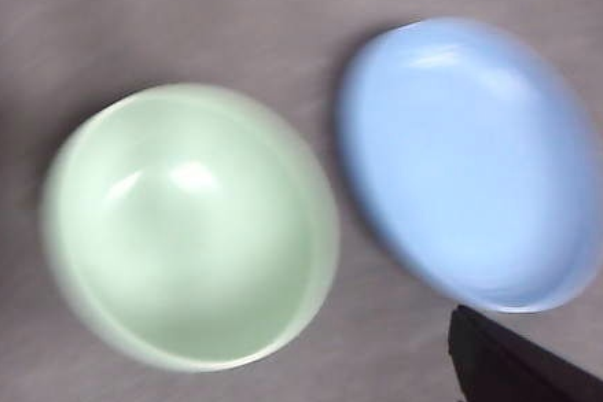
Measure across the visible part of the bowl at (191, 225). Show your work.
True size: about 13.9 cm
Edge pixels: (125, 97), (256, 360)
Size in the image = sqrt((256 - 125)^2 + (360 - 97)^2) = 294 px
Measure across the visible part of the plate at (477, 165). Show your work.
True size: about 20.4 cm
Edge pixels: (401, 26), (551, 308)
Size in the image = sqrt((551 - 401)^2 + (308 - 26)^2) = 319 px
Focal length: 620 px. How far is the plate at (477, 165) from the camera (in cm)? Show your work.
Depth = focal length * true size / size in the image = 620 * 20.4 / 319 = 39.6 cm
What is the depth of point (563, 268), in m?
0.41
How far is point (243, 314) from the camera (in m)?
0.31
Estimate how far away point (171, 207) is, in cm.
34.6
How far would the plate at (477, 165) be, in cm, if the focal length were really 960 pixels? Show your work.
Depth = focal length * true size / size in the image = 960 * 20.4 / 319 = 61.4 cm
